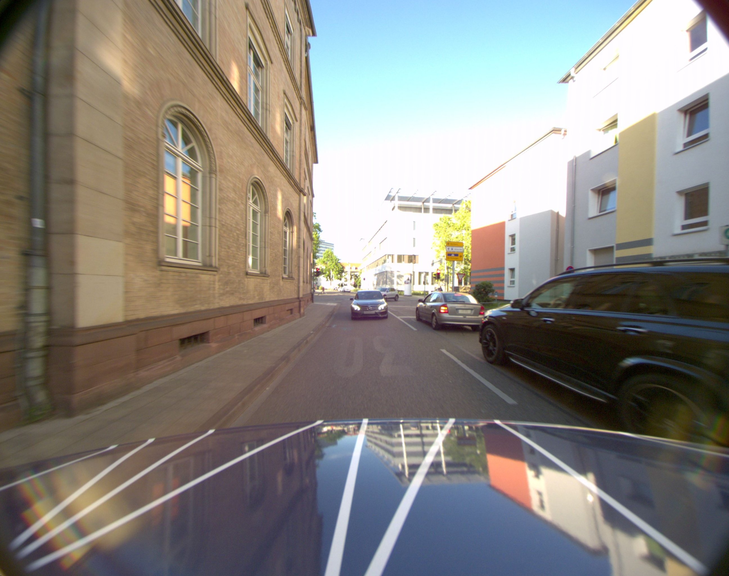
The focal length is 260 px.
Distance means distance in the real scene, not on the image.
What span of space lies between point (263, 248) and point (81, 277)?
5.34 m

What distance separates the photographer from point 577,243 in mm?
12447

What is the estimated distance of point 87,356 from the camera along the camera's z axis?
113 inches

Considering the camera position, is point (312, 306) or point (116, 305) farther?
point (312, 306)

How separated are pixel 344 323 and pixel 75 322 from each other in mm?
9883

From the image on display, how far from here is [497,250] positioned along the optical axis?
23.0 meters

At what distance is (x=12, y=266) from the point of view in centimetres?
259

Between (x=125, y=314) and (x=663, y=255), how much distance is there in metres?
14.9

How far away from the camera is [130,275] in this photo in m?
3.57

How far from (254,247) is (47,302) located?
18.3 ft

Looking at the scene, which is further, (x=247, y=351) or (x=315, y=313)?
(x=315, y=313)

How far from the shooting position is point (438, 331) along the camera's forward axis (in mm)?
8841

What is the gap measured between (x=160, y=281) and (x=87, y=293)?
114 centimetres

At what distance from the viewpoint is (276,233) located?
903 centimetres

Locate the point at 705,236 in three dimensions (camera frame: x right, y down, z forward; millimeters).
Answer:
(10504, -1688, 7913)

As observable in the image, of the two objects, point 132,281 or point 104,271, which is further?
point 132,281

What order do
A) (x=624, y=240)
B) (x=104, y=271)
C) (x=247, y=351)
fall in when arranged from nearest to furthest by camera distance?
(x=104, y=271), (x=247, y=351), (x=624, y=240)

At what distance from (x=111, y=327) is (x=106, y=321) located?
0.32ft

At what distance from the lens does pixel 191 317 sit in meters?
4.81

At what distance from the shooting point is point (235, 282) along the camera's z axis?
6.37 meters

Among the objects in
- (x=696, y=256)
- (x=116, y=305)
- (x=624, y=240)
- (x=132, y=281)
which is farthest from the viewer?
(x=624, y=240)

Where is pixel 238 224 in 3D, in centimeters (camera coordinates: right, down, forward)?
(-327, -170, 658)

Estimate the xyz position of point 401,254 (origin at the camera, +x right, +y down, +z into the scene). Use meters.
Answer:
(7.88, -8.19, 57.13)
